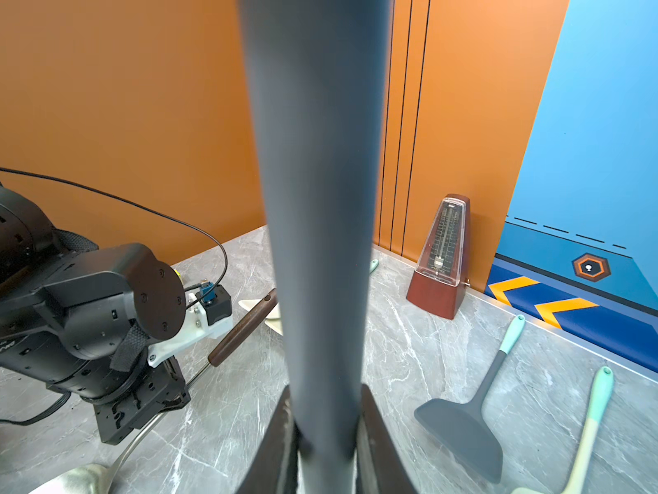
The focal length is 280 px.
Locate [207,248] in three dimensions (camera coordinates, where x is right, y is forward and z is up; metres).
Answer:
(-0.353, 0.799, -0.004)

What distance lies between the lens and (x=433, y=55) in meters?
0.50

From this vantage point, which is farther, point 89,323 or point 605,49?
point 605,49

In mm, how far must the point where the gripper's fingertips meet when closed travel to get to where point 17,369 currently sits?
237

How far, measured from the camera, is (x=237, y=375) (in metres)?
0.43

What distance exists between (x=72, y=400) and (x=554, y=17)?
33.77 inches

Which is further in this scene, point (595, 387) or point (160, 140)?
point (160, 140)

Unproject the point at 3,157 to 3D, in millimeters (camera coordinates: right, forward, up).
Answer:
(-565, 470, 144)

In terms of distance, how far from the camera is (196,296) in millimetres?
306

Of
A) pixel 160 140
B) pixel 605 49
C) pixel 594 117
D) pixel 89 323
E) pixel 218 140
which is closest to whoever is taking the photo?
pixel 89 323

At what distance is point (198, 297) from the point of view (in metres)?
0.30

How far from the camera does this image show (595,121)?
1.288 ft

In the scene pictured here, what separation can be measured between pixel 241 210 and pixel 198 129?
0.23 meters

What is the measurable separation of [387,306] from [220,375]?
31.8cm

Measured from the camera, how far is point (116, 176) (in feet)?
1.94

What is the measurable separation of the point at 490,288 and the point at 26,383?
2.757 feet

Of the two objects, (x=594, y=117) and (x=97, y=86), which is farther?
(x=97, y=86)

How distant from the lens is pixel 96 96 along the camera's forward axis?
526mm

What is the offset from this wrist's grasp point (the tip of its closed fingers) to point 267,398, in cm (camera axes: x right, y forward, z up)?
(-9.0, 30.7, -15.5)

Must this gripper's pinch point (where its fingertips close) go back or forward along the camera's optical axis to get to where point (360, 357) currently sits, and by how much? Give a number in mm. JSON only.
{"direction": "back", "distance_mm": 28}

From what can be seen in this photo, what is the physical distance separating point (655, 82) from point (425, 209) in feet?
1.19

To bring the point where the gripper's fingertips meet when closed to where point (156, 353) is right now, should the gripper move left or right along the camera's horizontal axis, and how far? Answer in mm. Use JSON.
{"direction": "left", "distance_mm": 168}

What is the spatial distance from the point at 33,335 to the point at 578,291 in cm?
70.1

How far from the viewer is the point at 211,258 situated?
0.70m

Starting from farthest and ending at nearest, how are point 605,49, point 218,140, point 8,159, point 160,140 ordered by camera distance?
point 218,140 > point 160,140 > point 8,159 > point 605,49

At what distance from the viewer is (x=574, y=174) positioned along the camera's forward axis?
43.0cm

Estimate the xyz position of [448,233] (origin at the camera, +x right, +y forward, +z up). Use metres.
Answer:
(0.208, 0.482, 0.022)
